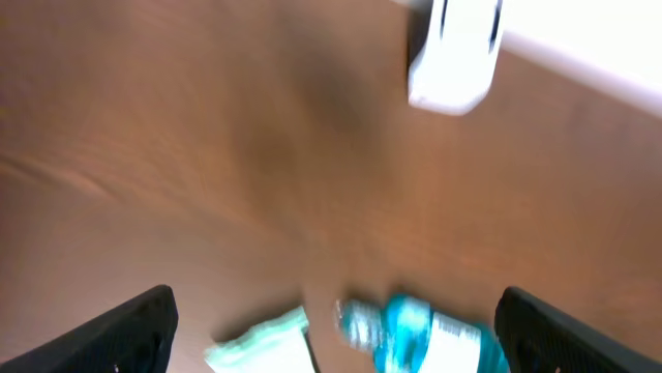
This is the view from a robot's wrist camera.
fingertips → the packet at <264, 342>	0.25m
the bottle at <429, 332> lateral displacement	right 0.10m
TCP correction for the scanner at <455, 52>	right 0.14m / up 0.04m
